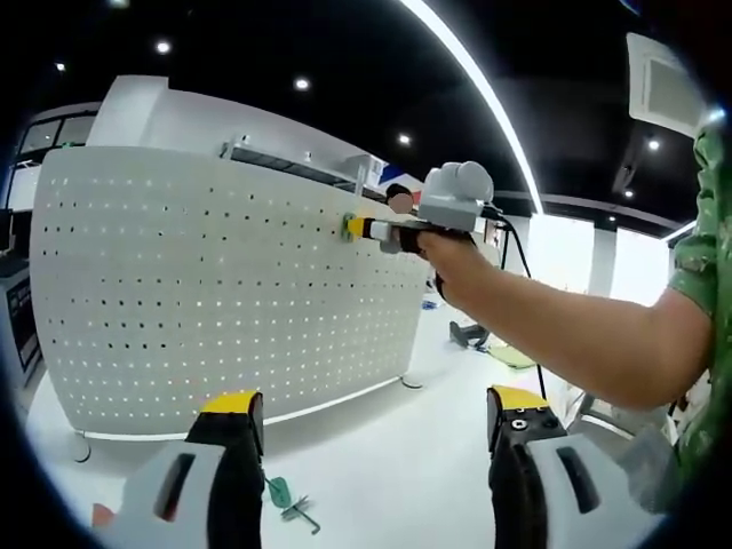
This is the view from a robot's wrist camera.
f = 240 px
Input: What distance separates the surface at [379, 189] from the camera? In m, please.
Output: About 2.98 m
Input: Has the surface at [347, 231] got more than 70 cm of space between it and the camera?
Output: No
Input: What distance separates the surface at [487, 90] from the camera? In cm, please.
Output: About 140 cm
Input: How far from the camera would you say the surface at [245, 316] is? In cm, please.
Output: About 27 cm
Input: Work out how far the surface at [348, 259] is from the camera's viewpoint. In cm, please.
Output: About 37 cm
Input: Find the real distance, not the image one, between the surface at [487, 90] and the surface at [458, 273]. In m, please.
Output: About 2.13 m
